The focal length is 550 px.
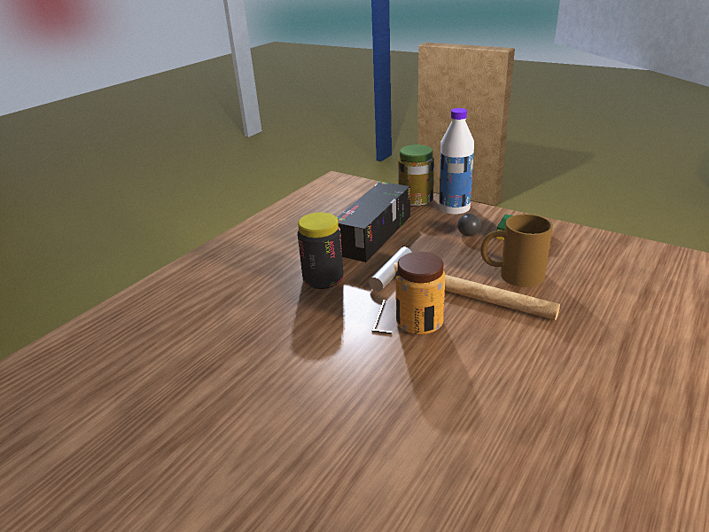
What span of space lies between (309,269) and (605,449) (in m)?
0.496

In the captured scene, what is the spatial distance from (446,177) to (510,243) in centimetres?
27.3

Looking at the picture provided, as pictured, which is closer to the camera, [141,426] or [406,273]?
[141,426]

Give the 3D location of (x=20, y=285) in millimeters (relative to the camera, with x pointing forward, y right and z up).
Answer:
(2225, -1339, -80)

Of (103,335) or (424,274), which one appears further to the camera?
(103,335)

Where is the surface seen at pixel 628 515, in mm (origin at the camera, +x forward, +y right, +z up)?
(554, 274, -249)

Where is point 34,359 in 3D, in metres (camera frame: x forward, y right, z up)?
(0.809, -0.467, -0.136)

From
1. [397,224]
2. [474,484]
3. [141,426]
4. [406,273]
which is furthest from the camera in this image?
[397,224]

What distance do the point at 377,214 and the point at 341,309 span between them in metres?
0.216

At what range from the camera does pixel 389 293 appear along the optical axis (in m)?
0.905

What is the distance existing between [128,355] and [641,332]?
739 mm

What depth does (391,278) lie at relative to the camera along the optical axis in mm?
923

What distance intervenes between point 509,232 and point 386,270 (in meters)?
0.204

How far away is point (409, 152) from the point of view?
3.720ft

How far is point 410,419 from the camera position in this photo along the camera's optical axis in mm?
675

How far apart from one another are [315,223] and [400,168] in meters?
0.336

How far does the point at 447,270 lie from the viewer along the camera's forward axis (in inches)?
37.63

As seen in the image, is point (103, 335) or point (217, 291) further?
point (217, 291)

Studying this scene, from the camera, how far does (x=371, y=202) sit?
1.044m

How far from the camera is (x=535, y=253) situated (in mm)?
868

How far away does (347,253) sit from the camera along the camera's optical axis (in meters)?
1.002

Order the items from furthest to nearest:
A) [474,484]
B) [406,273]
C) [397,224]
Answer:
[397,224], [406,273], [474,484]

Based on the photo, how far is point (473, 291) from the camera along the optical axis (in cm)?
86.7
